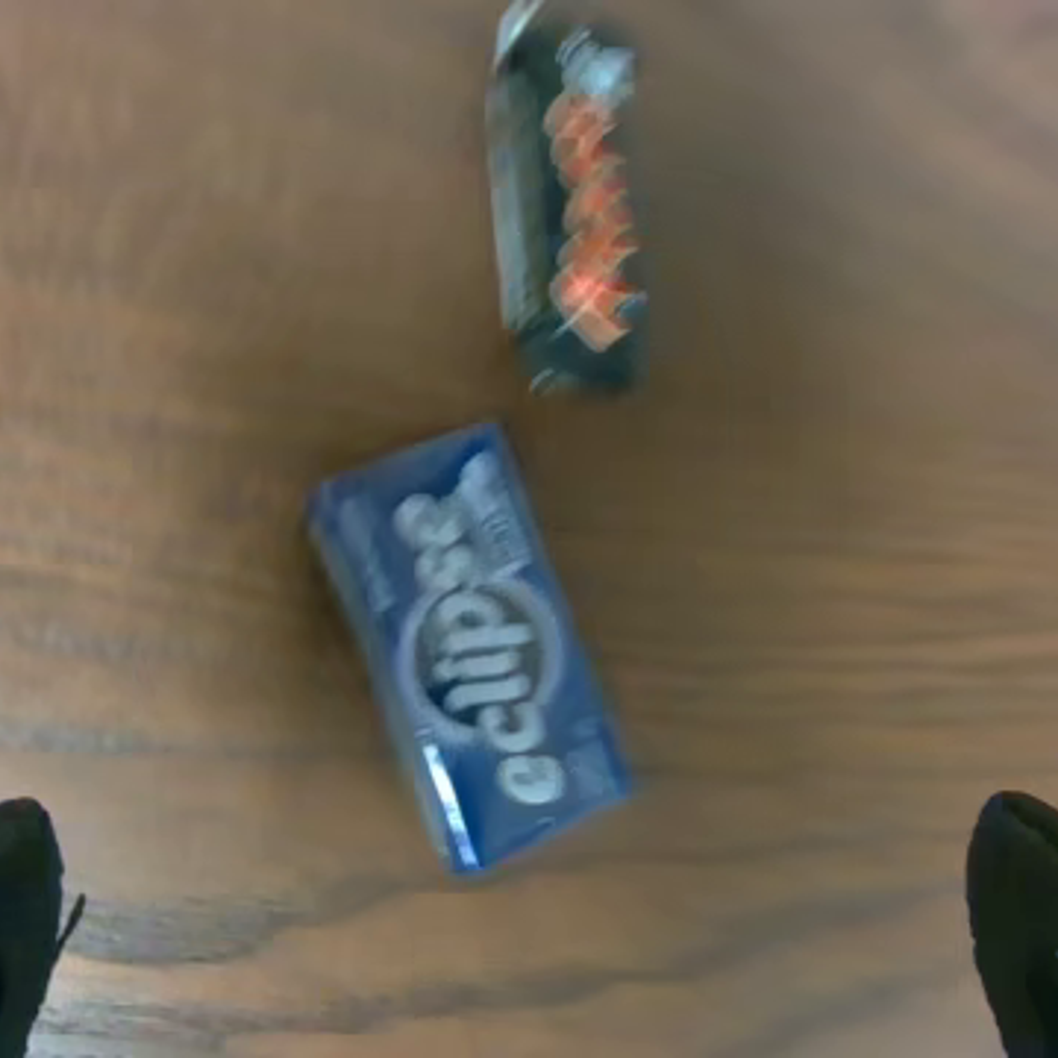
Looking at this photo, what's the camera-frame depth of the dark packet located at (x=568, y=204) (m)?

0.201 m.

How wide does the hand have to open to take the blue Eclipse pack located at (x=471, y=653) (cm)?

I'd put it at 4.0 cm.

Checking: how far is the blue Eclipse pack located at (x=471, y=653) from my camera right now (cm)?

Around 17.7 cm.

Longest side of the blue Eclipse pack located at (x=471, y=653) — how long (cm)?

It's about 7.6 cm long.

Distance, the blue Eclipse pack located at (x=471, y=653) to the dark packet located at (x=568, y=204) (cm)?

approx 9.7 cm

